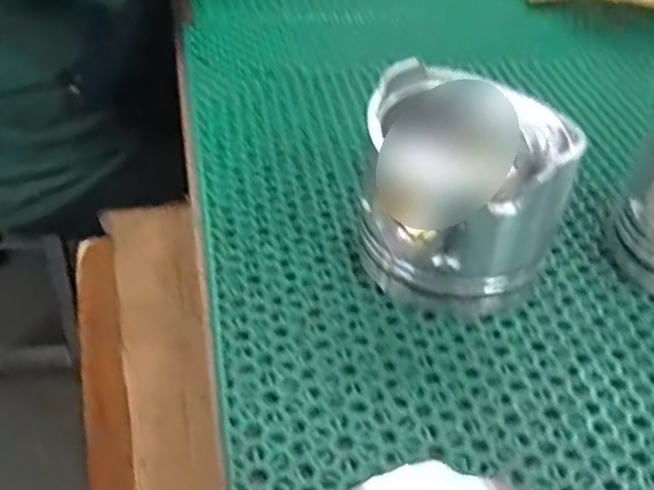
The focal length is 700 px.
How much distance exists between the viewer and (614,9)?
649mm

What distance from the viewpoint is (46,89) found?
711 millimetres

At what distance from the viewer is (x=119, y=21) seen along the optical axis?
69.0 centimetres

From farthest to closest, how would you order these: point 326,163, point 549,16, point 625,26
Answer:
point 549,16 → point 625,26 → point 326,163

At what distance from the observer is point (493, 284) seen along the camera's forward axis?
382 millimetres

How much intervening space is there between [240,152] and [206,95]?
8.5 cm

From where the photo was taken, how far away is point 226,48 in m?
0.604

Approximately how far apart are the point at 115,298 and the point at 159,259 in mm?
76

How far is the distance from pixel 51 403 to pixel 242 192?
81.2 cm

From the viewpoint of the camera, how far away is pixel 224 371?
1.164 ft

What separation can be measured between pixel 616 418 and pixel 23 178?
680 mm

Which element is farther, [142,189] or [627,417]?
[142,189]

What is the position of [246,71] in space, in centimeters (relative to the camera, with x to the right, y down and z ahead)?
(-6.7, -14.5, 58.2)

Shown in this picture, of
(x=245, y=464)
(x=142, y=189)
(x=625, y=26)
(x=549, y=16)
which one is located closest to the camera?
(x=245, y=464)

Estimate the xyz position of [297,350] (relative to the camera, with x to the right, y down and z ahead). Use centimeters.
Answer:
(-1.6, 5.6, 36.8)

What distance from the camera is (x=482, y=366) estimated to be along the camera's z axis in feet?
1.198

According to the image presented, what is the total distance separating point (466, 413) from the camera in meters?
0.344

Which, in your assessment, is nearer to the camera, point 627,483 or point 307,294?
point 627,483

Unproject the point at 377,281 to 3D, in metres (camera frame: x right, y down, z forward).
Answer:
(0.029, 0.021, 0.408)

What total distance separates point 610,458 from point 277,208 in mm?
241

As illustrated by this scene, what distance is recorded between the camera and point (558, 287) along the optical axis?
1.342 feet

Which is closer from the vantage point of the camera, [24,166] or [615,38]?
[615,38]

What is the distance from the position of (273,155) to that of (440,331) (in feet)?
0.609
